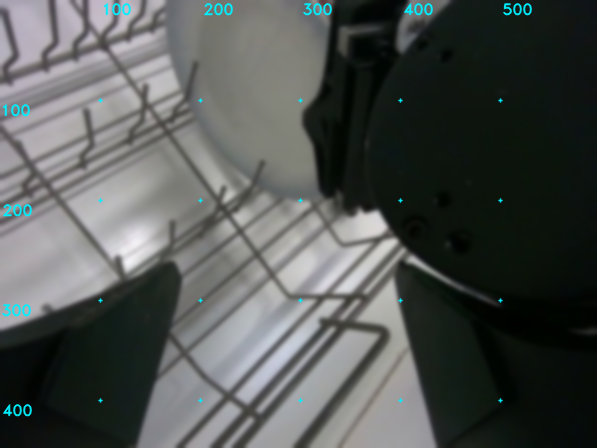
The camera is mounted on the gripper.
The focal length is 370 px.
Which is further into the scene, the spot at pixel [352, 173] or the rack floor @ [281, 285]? rack floor @ [281, 285]
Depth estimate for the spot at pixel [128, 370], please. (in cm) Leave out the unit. 10.4
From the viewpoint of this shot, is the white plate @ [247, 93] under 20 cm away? No.
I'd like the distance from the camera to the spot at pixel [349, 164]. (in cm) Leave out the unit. 17.3
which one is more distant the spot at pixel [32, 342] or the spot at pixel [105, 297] spot at pixel [105, 297]
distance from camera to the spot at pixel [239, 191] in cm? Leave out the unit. 39.9
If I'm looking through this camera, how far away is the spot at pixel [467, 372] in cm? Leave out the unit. 8.6
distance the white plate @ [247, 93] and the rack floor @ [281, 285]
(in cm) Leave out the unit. 20.3
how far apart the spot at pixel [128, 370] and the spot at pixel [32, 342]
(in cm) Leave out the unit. 3.9
